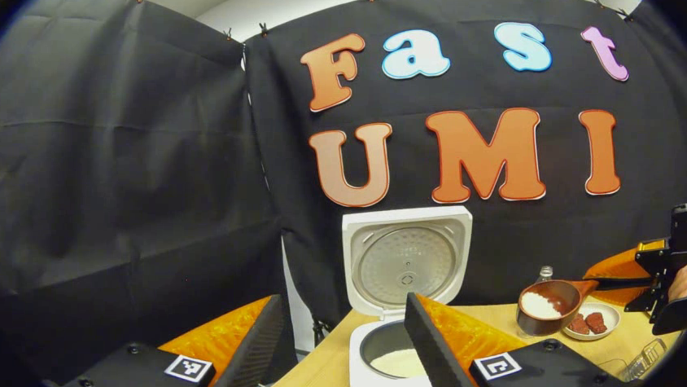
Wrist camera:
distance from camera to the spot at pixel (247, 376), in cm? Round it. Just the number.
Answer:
7
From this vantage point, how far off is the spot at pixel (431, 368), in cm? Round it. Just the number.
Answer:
9
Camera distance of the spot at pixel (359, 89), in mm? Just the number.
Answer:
875
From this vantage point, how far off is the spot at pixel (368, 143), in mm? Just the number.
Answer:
881
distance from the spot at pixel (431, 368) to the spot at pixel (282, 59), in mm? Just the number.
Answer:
1276
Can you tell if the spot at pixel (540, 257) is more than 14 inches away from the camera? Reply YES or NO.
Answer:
YES
